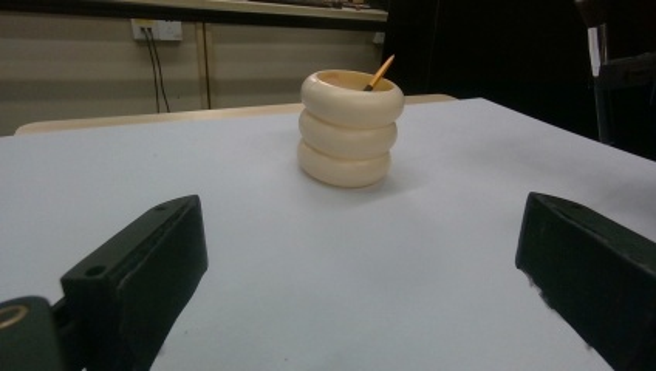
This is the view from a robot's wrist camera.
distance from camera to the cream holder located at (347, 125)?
Approx. 30.5 cm.
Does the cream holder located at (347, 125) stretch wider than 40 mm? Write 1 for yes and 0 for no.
1
